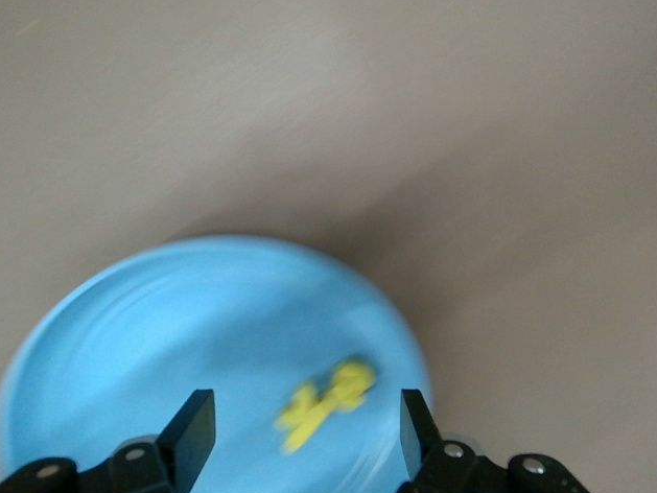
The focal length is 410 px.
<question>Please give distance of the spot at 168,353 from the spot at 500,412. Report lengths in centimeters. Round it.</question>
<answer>19 centimetres</answer>
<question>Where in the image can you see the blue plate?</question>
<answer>151,320</answer>
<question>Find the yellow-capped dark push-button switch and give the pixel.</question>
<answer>No yellow-capped dark push-button switch in view, so I can't say.</answer>
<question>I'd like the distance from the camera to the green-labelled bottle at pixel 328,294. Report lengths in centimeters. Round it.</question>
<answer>I don't see any green-labelled bottle in this image.</answer>
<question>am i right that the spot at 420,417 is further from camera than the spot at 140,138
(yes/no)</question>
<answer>no</answer>
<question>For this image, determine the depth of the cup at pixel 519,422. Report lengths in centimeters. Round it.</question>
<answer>I can't spot any cup.</answer>
